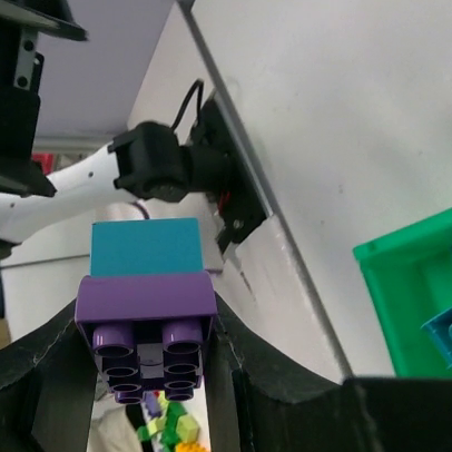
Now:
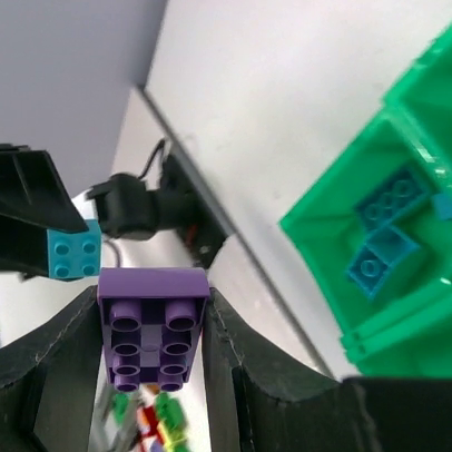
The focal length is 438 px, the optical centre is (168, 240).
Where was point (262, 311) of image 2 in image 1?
[293, 311]
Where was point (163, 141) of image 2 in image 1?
[201, 82]
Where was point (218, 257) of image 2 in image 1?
[253, 236]
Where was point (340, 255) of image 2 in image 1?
[412, 289]
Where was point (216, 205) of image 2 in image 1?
[259, 175]
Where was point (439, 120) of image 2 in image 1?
out of view
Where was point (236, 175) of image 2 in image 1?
[292, 148]
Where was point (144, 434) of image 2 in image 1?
hidden
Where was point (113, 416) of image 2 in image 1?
hidden
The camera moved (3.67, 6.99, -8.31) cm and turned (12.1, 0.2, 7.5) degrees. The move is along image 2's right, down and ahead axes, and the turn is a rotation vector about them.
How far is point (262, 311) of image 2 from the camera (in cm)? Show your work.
In image 1: (293, 311)
Lens distortion: small
Corrected for the turn = (293, 311) rotated by (-12.1, -0.2, -7.5) degrees = (313, 392)
Shift in y = 392 − 311 = 81 px
Pixels from centre = 392 − 240 = 152 px
Depth = (focal length × move down − pixels from centre × move ahead) ÷ shift = (438 × 6.99 − 152 × (-8.31)) ÷ 81 = (3061.62 − (-1263.12)) ÷ 81 = 4324.74 ÷ 81 = 53.4 cm
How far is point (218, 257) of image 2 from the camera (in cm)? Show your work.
In image 1: (253, 236)
Lens distortion: small
Corrected for the turn = (253, 236) rotated by (-12.1, -0.2, -7.5) degrees = (258, 318)
Shift in y = 318 − 257 = 61 px
Pixels from centre = 318 − 240 = 78 px
Depth = (focal length × move down − pixels from centre × move ahead) ÷ shift = (438 × 6.99 − 78 × (-8.31)) ÷ 61 = (3061.62 − (-648.18)) ÷ 61 = 3709.8 ÷ 61 = 60.8 cm
